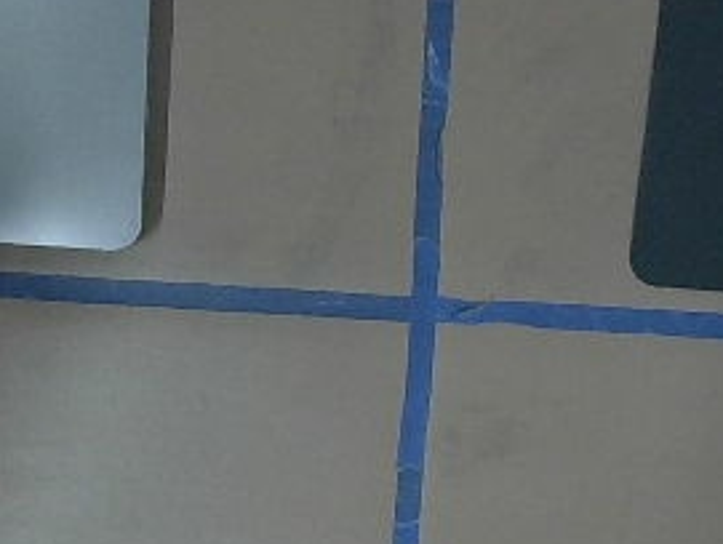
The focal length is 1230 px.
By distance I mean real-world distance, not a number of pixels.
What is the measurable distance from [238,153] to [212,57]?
0.118 feet

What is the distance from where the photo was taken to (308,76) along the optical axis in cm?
46.1

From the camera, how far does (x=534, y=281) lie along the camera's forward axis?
468 mm

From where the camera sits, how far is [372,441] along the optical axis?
47.4 centimetres

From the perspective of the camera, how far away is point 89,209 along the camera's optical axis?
18.12 inches

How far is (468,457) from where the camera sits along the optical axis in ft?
1.557

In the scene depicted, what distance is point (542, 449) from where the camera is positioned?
0.474 meters

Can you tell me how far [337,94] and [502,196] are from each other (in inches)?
2.84

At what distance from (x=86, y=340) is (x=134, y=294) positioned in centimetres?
2.5

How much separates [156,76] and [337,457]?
158 millimetres

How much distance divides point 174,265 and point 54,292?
0.152 feet

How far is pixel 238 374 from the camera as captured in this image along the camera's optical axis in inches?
18.55

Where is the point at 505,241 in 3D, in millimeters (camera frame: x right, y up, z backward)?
(55, 11, -467)

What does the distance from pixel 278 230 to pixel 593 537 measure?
0.172m

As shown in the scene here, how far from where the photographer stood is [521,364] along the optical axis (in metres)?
0.471

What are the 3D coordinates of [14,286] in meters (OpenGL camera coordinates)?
(-0.130, -0.006, -0.468)

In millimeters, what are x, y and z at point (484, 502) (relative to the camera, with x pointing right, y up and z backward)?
(48, -90, -476)

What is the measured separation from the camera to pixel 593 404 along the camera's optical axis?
473 mm
